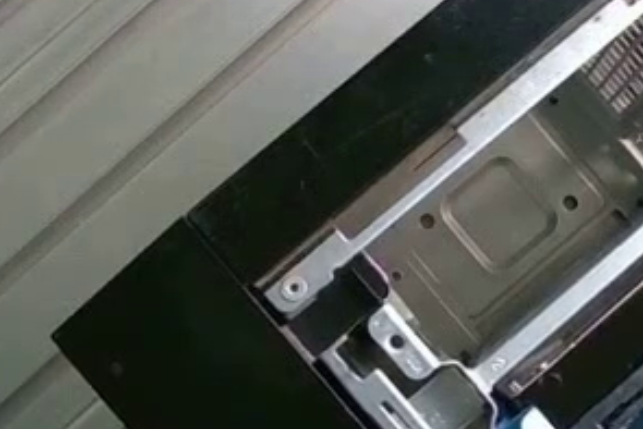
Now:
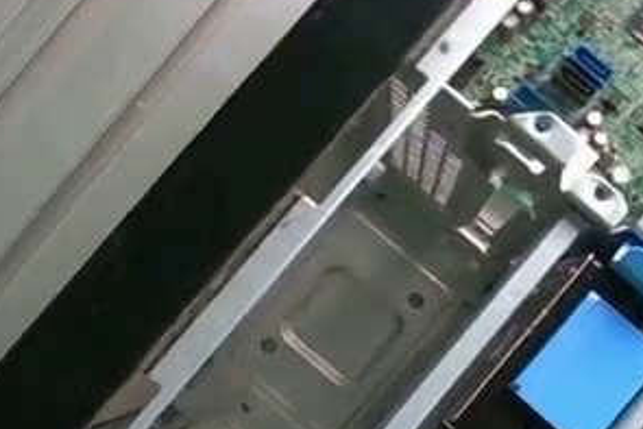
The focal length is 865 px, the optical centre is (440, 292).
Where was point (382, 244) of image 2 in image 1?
[547, 146]
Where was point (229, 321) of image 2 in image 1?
[534, 96]
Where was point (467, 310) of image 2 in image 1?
[618, 219]
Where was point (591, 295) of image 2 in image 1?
out of view
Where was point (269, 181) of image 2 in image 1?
out of view
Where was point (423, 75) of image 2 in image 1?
out of view
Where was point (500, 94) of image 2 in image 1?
out of view
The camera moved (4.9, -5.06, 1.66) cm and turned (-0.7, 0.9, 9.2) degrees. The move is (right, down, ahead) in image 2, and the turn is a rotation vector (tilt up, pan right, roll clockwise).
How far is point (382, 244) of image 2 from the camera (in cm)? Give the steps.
Match in image 1: (547, 146)
Lens distortion: small
Without the rotation = (547, 146) rotated by (0.7, -0.9, -9.2) degrees = (508, 121)
Shift in x = 508 - 382 = 126 px
Pixels from centre = 508 - 440 = 68 px
Depth = (focal length * move right - pixels from centre * move ahead) / shift = (865 * 4.9 - 68 * 1.66) / 126 = (4238.5 - 112.88) / 126 = 4125.62 / 126 = 32.7 cm
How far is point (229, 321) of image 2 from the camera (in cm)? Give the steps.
Match in image 1: (534, 96)
Lens distortion: small
Without the rotation = (534, 96) rotated by (0.7, -0.9, -9.2) degrees = (487, 74)
Shift in x = 487 - 229 = 258 px
Pixels from centre = 487 - 440 = 47 px
Depth = (focal length * move right - pixels from centre * move ahead) / shift = (865 * 4.9 - 47 * 1.66) / 258 = (4238.5 - 78.02) / 258 = 4160.48 / 258 = 16.1 cm
